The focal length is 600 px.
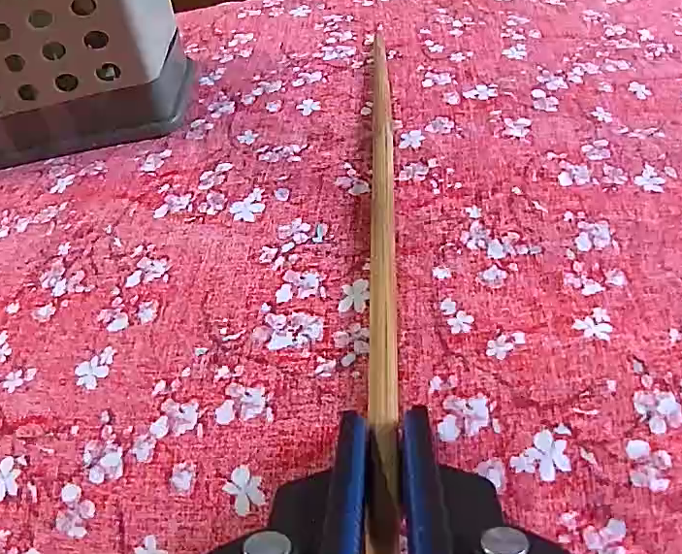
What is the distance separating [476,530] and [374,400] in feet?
0.178

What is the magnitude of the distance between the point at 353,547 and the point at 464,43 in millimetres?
225

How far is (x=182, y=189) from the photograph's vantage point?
0.644ft

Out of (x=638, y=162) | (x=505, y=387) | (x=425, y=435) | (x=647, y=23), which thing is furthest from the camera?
(x=647, y=23)

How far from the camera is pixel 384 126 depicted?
19.8 cm

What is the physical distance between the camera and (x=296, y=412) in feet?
0.449

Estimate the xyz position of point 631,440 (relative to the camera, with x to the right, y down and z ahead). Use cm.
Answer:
(6.4, 3.7, 11.9)

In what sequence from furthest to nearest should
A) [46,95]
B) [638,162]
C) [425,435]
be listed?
1. [46,95]
2. [638,162]
3. [425,435]

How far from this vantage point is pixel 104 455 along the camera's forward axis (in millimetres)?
134

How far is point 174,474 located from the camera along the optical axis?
5.10 inches

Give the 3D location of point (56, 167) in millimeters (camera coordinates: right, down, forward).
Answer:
(-115, -44, 219)

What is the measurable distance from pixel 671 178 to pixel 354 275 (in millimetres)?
112

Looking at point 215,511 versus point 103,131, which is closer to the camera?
point 215,511

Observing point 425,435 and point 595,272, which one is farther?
point 595,272

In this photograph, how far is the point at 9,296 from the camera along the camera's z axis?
0.172 m

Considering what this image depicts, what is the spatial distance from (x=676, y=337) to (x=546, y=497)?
57 mm

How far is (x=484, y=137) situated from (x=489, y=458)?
0.381ft

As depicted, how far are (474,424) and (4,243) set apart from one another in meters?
0.169

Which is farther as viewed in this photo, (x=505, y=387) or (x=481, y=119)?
(x=481, y=119)

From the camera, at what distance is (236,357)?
5.88 inches

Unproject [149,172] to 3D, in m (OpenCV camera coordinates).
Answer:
(-0.069, -0.037, 0.206)

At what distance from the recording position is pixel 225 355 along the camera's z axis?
15.0 cm

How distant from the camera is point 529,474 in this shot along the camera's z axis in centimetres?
11.9
